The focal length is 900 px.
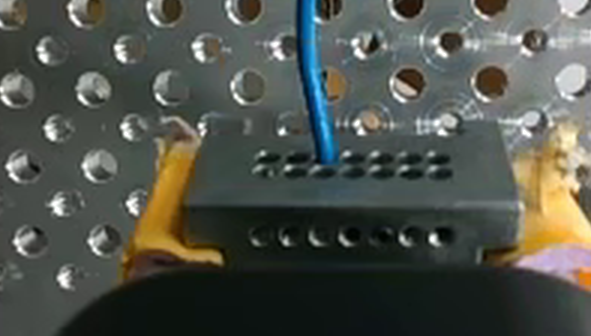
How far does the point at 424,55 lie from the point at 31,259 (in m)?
0.117

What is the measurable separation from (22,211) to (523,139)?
0.430 feet

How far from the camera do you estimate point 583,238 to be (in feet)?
0.377

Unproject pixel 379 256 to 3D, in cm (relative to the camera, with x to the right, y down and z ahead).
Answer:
(1.0, 1.1, 11.2)

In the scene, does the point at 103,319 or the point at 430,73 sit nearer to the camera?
the point at 103,319

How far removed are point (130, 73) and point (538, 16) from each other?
0.102 m

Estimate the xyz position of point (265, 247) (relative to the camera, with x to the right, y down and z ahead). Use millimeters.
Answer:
(-4, 10, 114)

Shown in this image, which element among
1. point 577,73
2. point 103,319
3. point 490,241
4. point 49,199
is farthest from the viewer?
point 49,199

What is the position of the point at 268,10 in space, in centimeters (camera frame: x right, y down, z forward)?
(-0.7, -3.9, 22.0)

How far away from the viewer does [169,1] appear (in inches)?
8.92

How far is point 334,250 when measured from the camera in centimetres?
11.2

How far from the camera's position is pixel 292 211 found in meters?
0.110

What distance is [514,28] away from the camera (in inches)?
8.35

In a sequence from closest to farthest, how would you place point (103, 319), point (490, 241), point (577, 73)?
point (103, 319) → point (490, 241) → point (577, 73)

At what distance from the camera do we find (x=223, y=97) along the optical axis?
227mm

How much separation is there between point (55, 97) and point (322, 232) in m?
0.140

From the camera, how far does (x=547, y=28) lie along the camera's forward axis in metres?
0.211

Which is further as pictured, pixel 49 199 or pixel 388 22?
pixel 49 199

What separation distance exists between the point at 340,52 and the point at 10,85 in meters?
0.086

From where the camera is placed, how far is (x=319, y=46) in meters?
0.220

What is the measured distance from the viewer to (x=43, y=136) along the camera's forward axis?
23.6cm

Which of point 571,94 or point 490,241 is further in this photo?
point 571,94
